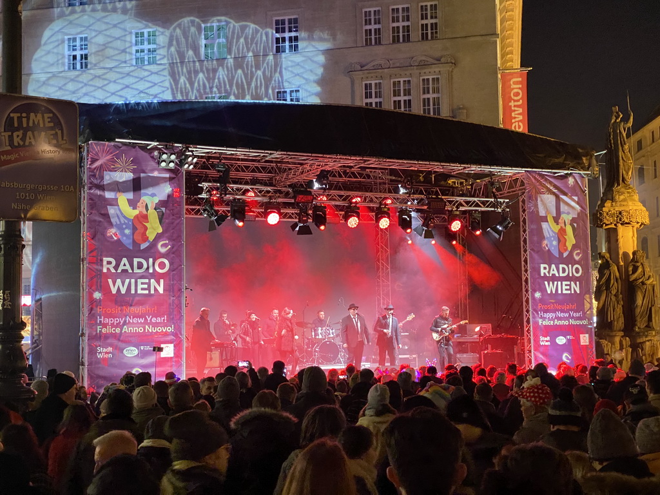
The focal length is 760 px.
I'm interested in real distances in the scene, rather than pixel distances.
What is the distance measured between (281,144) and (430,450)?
13930mm

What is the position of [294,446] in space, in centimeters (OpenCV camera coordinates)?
(-20, 112, 423)

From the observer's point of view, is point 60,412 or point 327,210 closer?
point 60,412

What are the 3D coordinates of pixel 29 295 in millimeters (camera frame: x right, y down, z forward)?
(-14548, 2323, 36562)

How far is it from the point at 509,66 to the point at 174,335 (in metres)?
29.3

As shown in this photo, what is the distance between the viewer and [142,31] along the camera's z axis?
118ft

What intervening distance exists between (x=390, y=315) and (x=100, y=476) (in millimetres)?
21572

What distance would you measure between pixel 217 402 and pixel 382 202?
14899 mm

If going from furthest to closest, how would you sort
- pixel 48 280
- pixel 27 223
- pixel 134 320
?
pixel 27 223 > pixel 48 280 > pixel 134 320

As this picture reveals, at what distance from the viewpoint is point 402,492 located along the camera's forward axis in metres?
3.05

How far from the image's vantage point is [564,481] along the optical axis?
316 cm

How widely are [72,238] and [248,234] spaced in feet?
31.2

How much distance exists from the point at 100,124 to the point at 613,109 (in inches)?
497

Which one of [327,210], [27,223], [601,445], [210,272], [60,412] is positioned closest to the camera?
[601,445]

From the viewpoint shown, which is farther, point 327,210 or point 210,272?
point 210,272

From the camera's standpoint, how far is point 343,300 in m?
27.6

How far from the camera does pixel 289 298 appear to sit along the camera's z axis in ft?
88.7

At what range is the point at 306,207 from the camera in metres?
20.2

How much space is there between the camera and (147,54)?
36.0 m

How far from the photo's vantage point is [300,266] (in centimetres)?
2736

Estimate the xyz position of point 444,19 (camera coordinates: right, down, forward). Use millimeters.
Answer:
(5176, -10337, 34188)

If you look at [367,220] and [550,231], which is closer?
[550,231]

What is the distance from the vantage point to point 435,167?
62.4 feet
